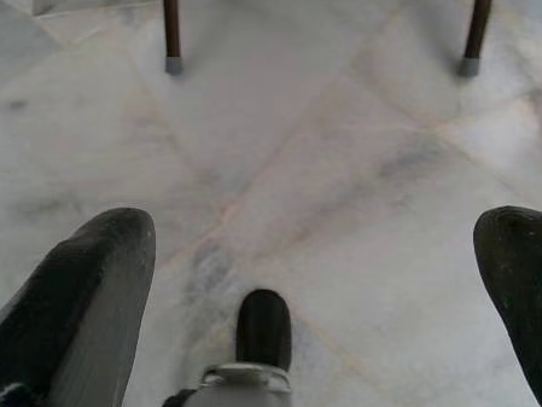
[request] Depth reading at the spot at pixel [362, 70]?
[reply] ~654 mm
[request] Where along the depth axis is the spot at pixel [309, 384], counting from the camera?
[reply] ~621 mm
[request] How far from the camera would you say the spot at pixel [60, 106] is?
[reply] ~683 mm
